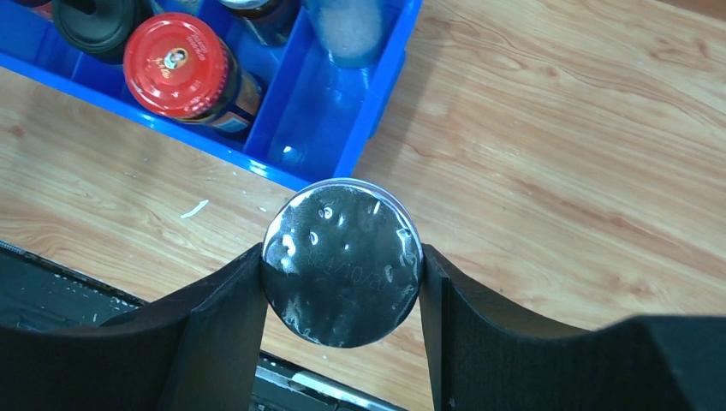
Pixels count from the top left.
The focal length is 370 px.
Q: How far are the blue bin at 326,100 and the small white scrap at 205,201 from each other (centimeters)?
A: 16 cm
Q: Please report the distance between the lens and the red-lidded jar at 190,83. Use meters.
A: 0.23 m
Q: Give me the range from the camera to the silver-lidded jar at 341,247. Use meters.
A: 0.12 m
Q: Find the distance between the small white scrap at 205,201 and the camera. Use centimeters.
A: 38 cm
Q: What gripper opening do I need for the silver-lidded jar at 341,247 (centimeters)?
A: 5 cm
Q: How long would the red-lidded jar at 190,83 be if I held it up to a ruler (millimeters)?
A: 104 mm
